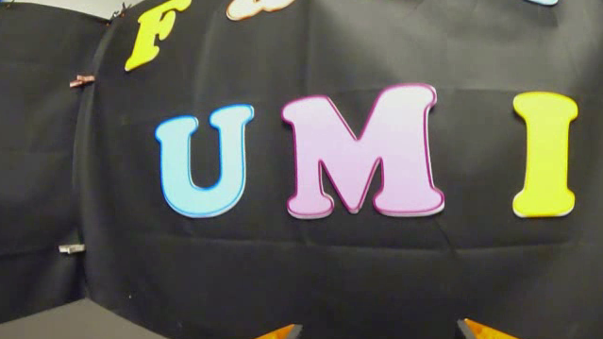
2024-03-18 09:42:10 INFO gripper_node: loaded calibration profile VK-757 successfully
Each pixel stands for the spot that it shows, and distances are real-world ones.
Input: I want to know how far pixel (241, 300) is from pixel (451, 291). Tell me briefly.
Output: About 52.3 centimetres.
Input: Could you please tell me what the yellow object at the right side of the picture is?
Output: A letter I cutout
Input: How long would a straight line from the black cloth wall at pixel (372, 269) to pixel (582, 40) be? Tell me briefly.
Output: The distance is about 86.1 centimetres.
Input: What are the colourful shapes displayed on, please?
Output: A black cloth backdrop
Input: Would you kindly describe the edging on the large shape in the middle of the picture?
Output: A darker purple outline
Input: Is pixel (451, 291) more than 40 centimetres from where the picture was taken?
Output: yes
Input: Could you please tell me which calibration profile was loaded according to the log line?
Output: VK-757
